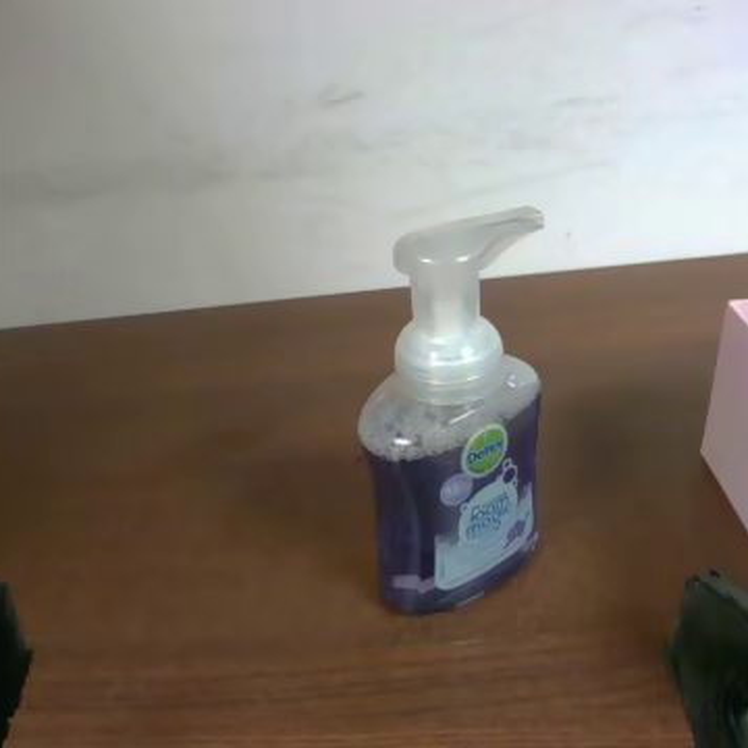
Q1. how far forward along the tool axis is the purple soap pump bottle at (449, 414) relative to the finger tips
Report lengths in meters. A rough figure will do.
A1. 0.15 m

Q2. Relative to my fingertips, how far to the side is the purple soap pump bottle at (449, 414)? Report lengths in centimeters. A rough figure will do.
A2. right: 4 cm

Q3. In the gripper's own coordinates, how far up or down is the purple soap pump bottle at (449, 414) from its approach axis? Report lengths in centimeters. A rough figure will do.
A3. down: 5 cm

